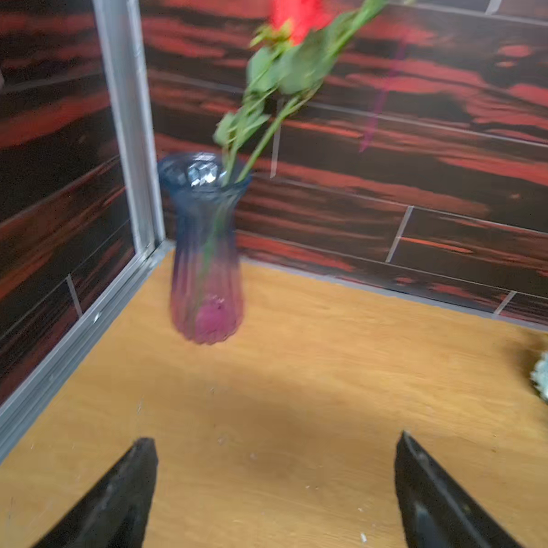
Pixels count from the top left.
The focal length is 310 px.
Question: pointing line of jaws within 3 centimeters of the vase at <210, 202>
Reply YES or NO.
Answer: NO

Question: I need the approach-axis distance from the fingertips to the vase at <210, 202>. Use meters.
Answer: 0.253 meters

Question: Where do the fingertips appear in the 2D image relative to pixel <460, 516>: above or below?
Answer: above

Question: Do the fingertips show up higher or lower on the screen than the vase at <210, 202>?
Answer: lower

